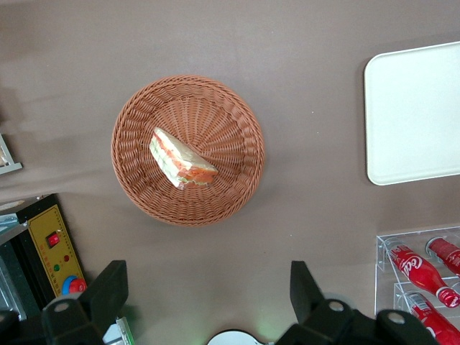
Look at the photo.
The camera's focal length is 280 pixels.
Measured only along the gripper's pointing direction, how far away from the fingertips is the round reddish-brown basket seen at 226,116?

Roughly 41.4 centimetres.

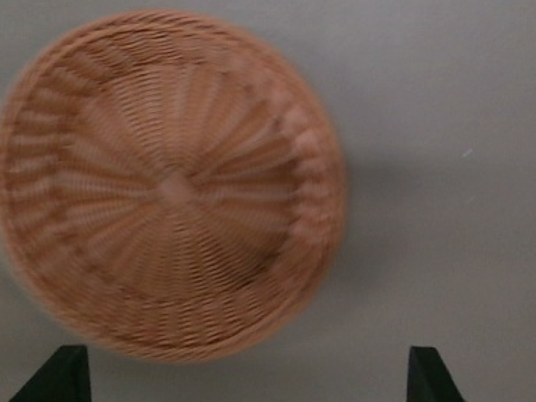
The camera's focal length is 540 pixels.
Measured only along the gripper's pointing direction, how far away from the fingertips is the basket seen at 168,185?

Roughly 32.4 centimetres.

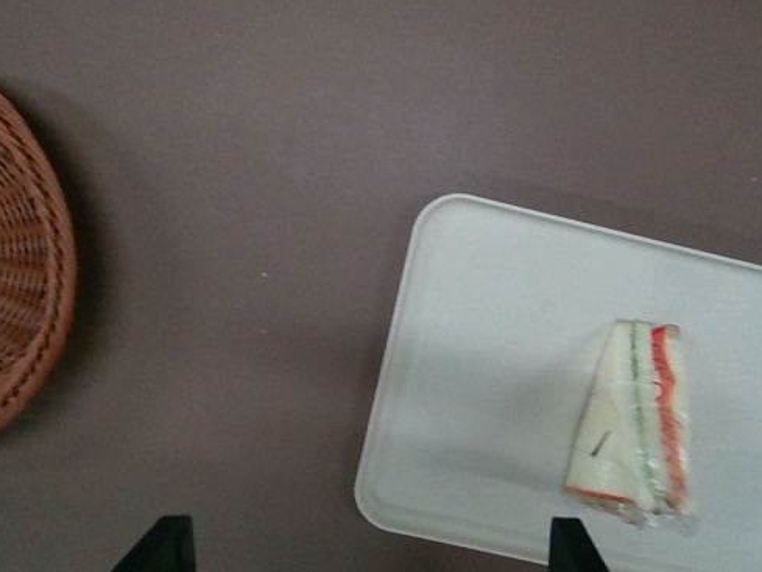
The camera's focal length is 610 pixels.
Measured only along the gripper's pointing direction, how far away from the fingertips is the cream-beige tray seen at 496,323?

Roughly 30.2 centimetres.

